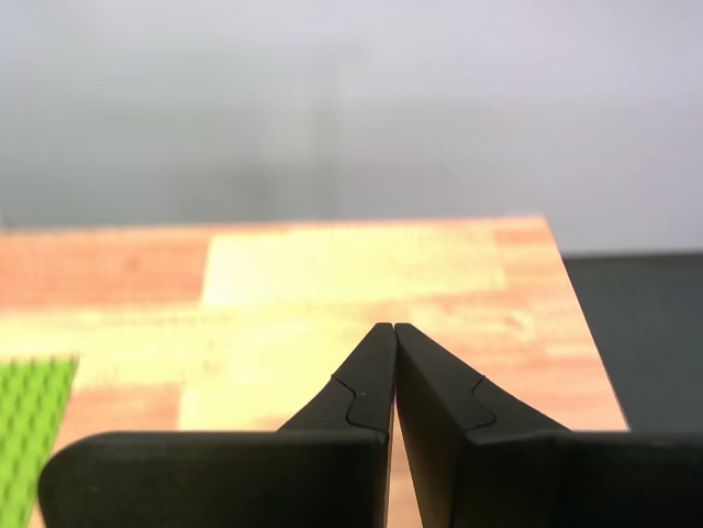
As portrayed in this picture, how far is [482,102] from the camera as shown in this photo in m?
0.946

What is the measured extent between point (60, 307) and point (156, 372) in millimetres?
124

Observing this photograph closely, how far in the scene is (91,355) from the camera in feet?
1.239

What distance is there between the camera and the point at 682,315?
1.300 meters

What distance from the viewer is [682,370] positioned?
1207mm

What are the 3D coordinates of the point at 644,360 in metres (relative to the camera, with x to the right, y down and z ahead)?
(0.811, 0.274, 1.221)

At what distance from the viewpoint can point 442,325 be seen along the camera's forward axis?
400mm

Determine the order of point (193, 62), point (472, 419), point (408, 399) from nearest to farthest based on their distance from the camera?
point (472, 419), point (408, 399), point (193, 62)

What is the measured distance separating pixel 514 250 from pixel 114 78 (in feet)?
2.780

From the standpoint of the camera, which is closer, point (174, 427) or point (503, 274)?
point (174, 427)

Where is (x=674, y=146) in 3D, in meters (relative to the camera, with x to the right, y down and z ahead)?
(0.783, -0.290, 1.063)

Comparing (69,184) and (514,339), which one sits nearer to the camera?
(514,339)

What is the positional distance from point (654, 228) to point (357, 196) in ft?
3.049

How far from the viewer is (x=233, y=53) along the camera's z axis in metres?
0.831

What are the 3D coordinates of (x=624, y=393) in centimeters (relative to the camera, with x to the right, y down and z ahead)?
(72.3, 35.2, 117.0)

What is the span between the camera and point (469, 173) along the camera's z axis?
111.4 cm

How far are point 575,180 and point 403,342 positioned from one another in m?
1.219

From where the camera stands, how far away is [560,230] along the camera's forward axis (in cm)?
130.7

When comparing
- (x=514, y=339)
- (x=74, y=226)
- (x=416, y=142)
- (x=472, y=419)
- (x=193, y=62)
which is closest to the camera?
(x=472, y=419)

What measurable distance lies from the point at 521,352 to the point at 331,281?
18.7 centimetres

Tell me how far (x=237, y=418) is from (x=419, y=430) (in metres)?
0.305

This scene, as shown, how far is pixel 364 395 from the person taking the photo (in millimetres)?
67

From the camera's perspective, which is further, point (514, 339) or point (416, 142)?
point (416, 142)
